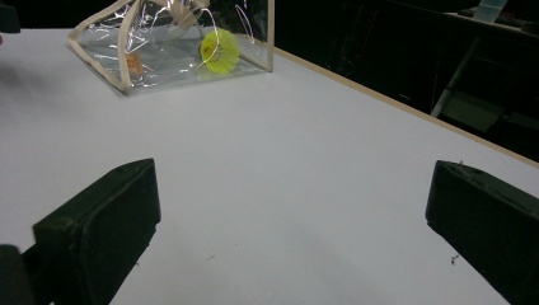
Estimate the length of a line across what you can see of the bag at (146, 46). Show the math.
Actual size ≈ 30.8 cm
Edge pixels: (71, 46), (272, 46)
Size in the image = 272 - 71 = 201 px
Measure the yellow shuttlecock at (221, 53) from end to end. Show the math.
Actual size ≈ 6.9 cm
Edge pixels: (211, 32), (229, 70)
Size in the image = sqrt((229 - 211)^2 + (70 - 32)^2) = 42 px
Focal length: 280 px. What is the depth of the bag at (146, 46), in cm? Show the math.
Depth = focal length * actual size / size in the image = 280 * 30.8 / 201 = 42.9 cm
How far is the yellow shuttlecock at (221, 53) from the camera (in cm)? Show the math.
Depth = focal length * actual size / size in the image = 280 * 6.9 / 42 = 46.0 cm
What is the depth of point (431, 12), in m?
0.95
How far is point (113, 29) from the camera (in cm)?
44.0
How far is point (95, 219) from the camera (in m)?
0.06
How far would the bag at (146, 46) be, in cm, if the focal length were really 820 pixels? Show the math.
Depth = focal length * actual size / size in the image = 820 * 30.8 / 201 = 125.7 cm
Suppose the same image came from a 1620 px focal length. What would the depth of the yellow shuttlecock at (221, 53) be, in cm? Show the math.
Depth = focal length * actual size / size in the image = 1620 * 6.9 / 42 = 266.1 cm
